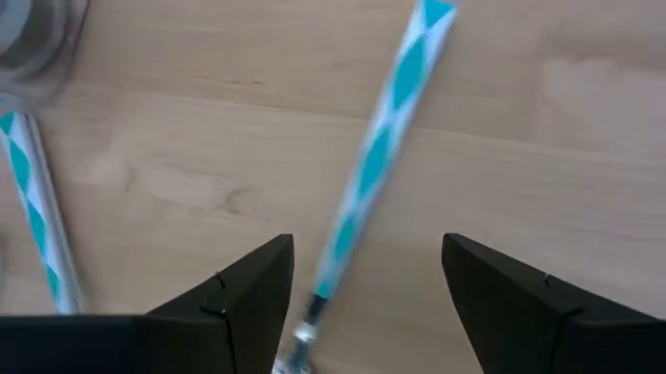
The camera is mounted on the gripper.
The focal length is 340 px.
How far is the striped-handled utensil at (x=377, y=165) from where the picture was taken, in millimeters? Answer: The striped-handled utensil at (x=377, y=165) sits about 127 mm away.
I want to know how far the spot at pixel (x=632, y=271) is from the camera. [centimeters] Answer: About 11.3 cm.
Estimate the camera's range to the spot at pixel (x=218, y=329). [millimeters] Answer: Roughly 54 mm from the viewpoint.
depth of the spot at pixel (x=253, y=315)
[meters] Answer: 0.069 m or so.
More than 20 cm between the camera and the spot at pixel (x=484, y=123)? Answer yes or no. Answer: no
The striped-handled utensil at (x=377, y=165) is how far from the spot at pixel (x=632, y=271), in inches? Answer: Around 3.7 in.
